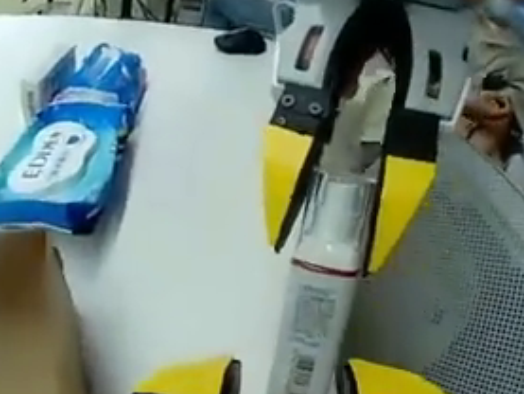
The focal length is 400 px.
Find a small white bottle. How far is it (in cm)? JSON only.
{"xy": [326, 260], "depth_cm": 15.6}
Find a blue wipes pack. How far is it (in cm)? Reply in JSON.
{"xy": [57, 175], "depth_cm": 29.8}
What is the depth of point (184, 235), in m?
0.339
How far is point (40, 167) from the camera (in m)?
0.300
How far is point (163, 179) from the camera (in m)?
0.389
